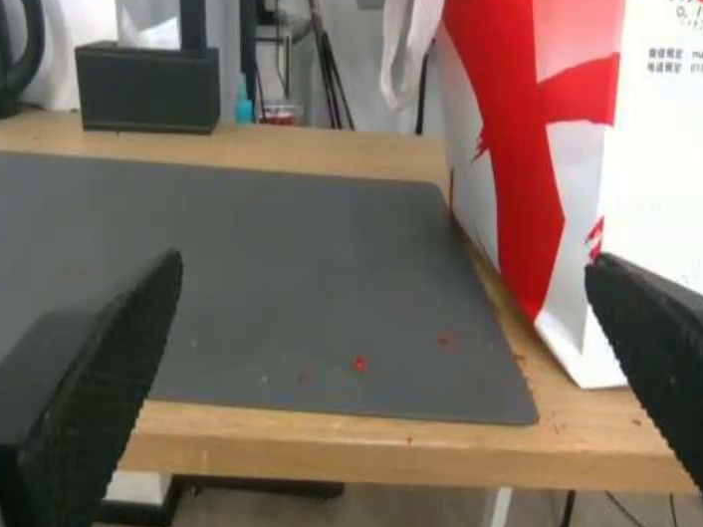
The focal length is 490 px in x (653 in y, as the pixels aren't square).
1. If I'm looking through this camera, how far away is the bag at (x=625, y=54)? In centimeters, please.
Roughly 27.7 centimeters
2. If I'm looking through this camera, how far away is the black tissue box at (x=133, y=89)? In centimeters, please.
Roughly 76.3 centimeters
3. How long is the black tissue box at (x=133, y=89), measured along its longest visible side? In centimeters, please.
Roughly 21.2 centimeters
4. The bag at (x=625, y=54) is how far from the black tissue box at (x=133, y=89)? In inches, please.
Roughly 27.6 inches
